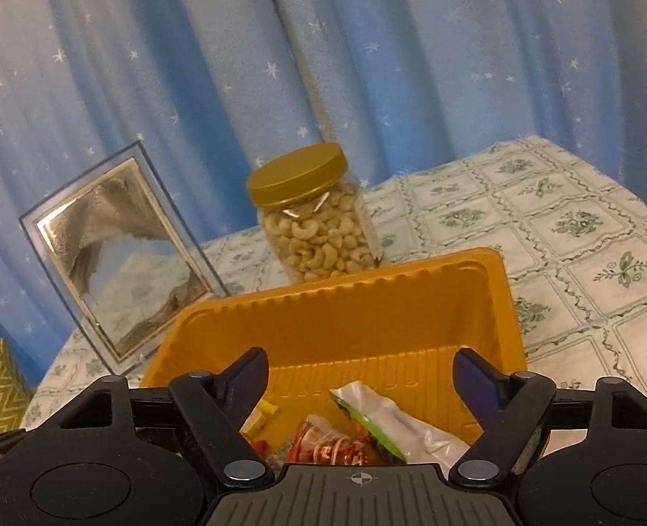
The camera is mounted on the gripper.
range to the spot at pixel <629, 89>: 53 centimetres.
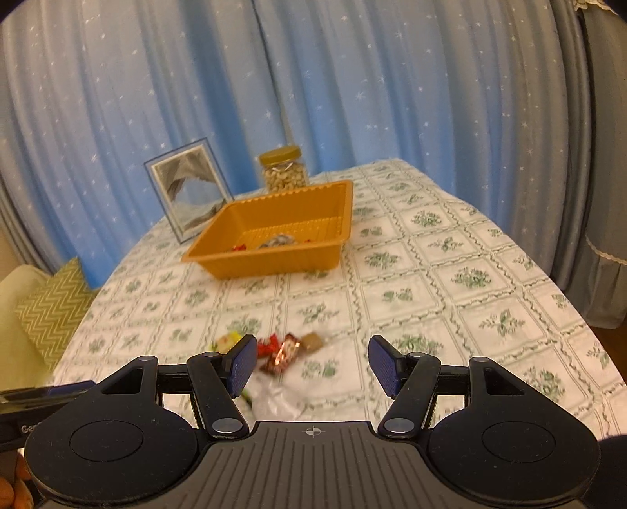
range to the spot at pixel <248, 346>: 11 centimetres.
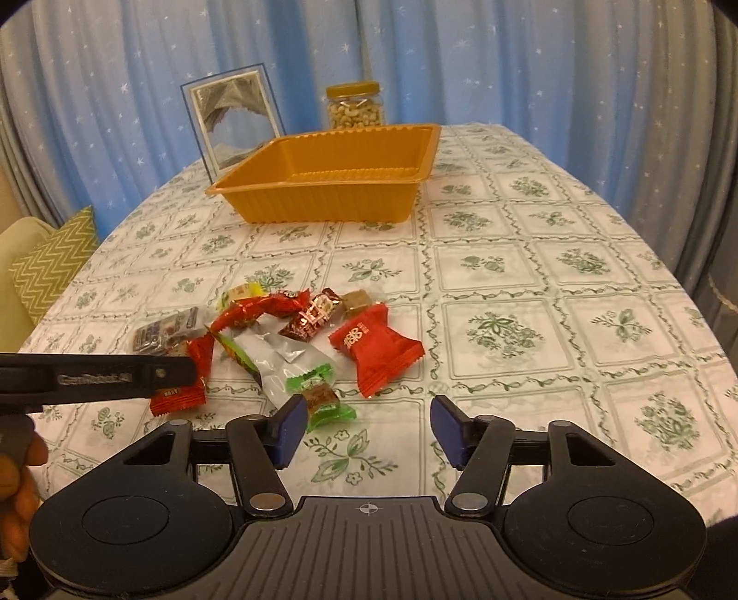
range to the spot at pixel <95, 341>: 29 centimetres.
